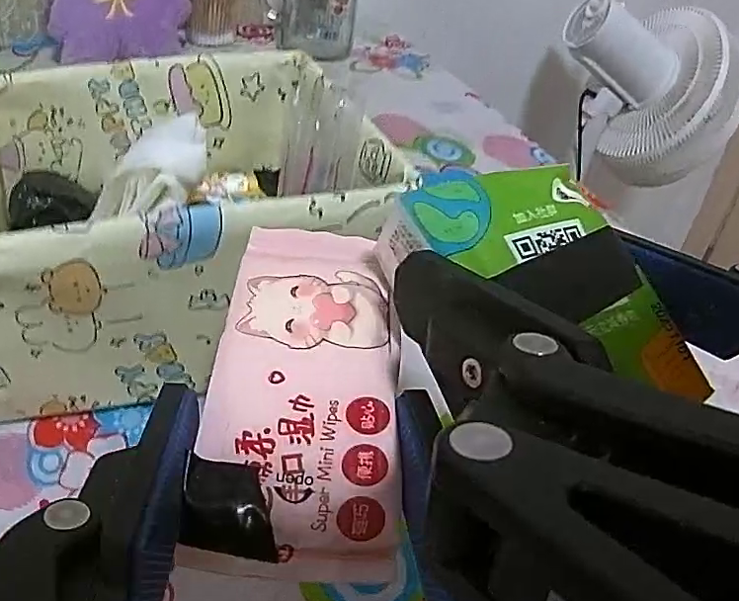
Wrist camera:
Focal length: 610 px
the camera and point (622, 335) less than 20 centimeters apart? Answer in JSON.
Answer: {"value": true}
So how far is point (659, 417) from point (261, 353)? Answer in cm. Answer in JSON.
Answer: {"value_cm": 8.0}
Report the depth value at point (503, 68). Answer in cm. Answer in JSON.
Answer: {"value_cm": 86.0}
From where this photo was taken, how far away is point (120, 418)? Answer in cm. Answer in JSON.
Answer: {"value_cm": 23.9}
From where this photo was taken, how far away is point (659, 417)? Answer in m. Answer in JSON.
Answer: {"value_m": 0.069}
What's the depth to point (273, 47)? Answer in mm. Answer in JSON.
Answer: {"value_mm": 606}
